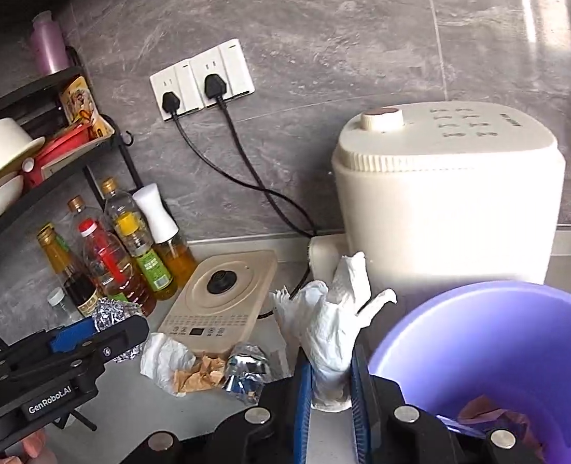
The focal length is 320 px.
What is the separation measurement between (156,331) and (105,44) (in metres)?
0.532

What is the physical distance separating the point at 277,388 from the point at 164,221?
0.512m

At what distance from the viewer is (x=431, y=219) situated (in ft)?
0.660

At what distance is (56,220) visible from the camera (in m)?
0.542

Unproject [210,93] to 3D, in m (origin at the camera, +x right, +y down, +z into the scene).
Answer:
(-0.113, -0.202, 0.425)

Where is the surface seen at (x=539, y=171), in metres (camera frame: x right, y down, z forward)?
(0.167, -0.047, 0.162)

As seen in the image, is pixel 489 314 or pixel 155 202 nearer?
pixel 489 314

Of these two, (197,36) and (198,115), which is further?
(198,115)

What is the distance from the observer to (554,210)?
17.8 centimetres

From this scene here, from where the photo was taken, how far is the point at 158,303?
58.4cm

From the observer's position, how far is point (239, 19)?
37.0 cm

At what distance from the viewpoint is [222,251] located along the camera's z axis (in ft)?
2.007

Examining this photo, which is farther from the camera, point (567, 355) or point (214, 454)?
point (567, 355)

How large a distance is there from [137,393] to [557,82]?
2.421ft

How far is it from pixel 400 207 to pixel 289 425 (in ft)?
0.560

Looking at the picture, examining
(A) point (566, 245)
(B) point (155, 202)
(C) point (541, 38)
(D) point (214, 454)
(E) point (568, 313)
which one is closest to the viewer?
(D) point (214, 454)

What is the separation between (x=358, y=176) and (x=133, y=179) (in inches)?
20.43

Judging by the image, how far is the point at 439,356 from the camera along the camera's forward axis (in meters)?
0.202

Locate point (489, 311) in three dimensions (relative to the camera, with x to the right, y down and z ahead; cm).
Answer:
(14.6, 5.4, 18.9)

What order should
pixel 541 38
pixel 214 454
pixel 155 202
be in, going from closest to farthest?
pixel 214 454 < pixel 541 38 < pixel 155 202

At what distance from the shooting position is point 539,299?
0.549 ft

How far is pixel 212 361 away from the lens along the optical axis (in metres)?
0.354

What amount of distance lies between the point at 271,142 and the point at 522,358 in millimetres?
420
